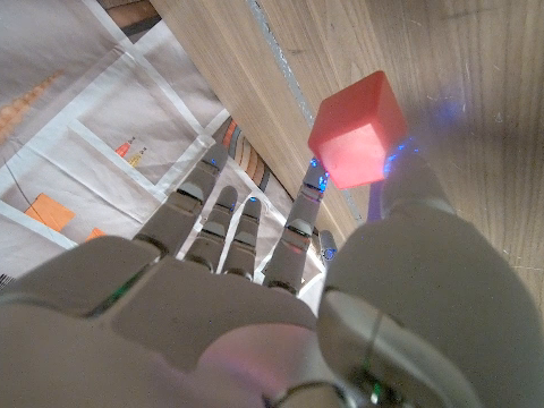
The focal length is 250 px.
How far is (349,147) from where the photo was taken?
0.142m

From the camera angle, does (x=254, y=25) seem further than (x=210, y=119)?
No

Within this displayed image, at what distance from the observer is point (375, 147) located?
13.6 centimetres

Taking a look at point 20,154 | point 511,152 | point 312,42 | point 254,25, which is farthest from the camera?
point 20,154

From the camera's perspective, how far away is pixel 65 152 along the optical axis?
416 millimetres

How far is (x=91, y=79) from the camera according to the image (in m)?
0.413

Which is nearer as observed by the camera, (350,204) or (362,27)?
(362,27)

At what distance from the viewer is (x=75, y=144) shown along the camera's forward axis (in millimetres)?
421

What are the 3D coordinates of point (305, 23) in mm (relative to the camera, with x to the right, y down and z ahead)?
(31, -156, 244)

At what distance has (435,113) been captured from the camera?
22.0 cm

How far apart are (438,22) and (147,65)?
0.446 m

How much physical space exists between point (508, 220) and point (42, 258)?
65.3cm

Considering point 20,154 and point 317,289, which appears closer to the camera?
point 20,154

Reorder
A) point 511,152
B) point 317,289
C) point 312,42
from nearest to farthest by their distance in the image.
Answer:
point 511,152, point 312,42, point 317,289

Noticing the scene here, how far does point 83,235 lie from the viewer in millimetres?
453

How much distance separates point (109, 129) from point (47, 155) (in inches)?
3.84

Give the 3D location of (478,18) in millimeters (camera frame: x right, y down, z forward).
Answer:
(123, -102, 156)

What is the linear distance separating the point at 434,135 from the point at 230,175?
1.374 ft

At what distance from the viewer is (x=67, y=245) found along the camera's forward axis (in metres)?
0.444

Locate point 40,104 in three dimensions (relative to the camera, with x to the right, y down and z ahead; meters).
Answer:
(-0.349, -0.137, 0.386)

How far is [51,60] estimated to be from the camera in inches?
15.11

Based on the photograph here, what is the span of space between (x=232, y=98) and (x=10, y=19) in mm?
315

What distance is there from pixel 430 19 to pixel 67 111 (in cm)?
48.8
